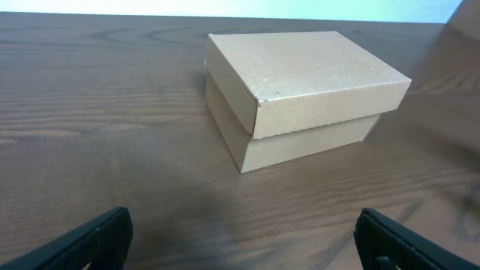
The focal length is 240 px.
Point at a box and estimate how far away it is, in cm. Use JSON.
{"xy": [302, 90], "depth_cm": 21.9}
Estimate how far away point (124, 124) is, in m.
0.30
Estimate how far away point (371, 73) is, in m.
0.27
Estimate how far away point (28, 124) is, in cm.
27.7
